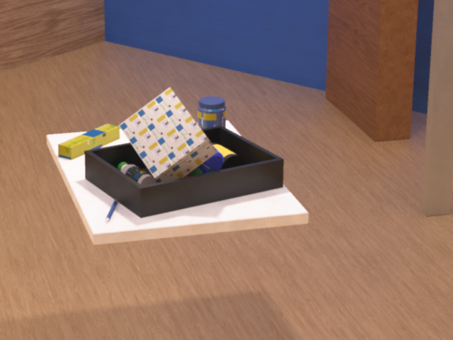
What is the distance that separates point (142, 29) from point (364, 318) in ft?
10.32

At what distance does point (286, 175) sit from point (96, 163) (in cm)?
205.8

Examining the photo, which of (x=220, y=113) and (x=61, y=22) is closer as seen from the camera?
(x=220, y=113)

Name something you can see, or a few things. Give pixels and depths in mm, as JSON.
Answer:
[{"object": "bottle", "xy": [136, 173], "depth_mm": 3428}]

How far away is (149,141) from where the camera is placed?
3.37 meters

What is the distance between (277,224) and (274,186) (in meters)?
0.17

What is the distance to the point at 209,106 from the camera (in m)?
3.70

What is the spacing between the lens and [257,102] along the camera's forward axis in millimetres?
6289

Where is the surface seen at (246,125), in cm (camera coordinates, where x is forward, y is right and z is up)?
(597.9, 8.7, 19.0)

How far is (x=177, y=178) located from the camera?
10.853 feet

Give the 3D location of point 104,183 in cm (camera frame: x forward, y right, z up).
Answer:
(341.7, -30.0, -3.4)

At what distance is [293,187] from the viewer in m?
5.30

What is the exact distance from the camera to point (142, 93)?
639.4 cm

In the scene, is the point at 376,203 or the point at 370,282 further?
the point at 376,203

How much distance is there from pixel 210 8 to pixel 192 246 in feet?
7.34

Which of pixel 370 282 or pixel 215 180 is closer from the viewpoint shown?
pixel 215 180

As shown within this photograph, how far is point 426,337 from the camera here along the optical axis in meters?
4.15

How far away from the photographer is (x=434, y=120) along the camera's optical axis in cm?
490.3
